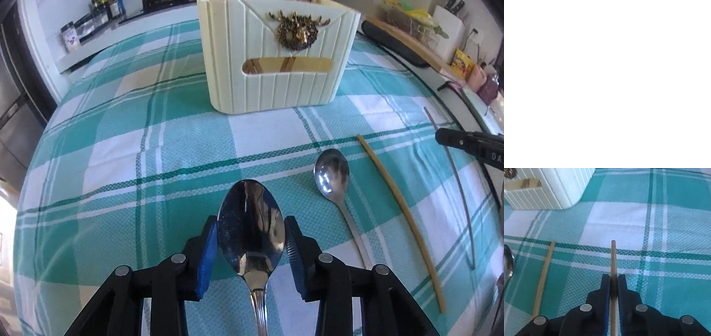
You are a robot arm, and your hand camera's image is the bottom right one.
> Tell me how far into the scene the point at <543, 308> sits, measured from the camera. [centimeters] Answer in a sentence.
Measured from the camera, the point at <543, 308> is 15.2 cm away.
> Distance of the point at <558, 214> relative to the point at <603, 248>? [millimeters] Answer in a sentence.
The segment joining the point at <603, 248> and the point at <558, 214> has a length of 97 mm.
